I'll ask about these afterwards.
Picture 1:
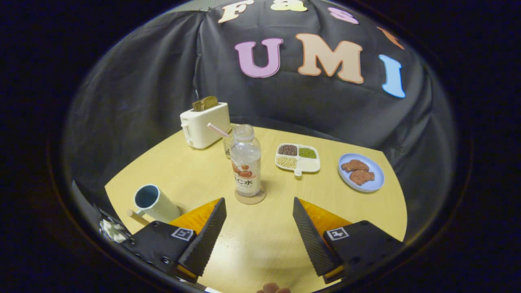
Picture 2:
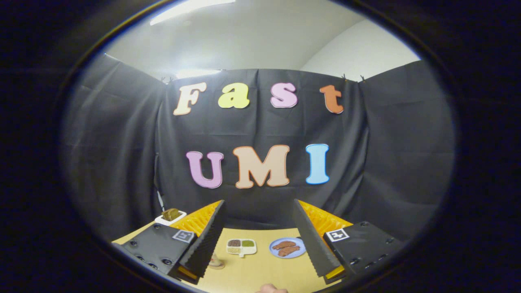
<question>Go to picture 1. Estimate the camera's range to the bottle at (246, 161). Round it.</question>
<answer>It's about 25 centimeters away.</answer>
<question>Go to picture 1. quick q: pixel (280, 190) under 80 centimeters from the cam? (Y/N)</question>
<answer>Y</answer>
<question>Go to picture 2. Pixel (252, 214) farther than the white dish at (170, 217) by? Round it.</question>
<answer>My estimate is 35 centimeters.</answer>
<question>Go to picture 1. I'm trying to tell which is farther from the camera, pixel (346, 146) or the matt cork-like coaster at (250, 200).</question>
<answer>Pixel (346, 146), it's more distant.</answer>
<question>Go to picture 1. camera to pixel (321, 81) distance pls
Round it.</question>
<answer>53 centimeters.</answer>
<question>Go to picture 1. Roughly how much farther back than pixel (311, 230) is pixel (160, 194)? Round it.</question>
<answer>It's 13 centimeters farther away.</answer>
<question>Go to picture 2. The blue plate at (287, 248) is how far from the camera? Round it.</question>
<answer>Maybe 49 centimeters.</answer>
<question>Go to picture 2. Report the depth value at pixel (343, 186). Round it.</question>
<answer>Looks like 85 centimeters.</answer>
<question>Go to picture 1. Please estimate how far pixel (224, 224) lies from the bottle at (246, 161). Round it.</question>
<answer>Roughly 19 centimeters in a straight line.</answer>
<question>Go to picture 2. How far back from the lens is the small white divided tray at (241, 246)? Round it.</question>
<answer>That's 52 centimeters.</answer>
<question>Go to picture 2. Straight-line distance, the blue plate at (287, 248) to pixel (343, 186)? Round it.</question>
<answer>Best guess: 65 centimeters.</answer>
